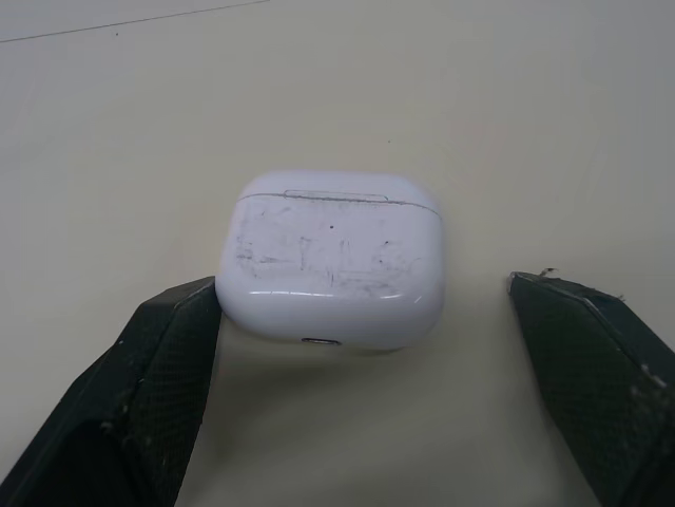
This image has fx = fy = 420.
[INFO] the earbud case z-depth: 87 mm
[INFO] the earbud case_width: 48 mm
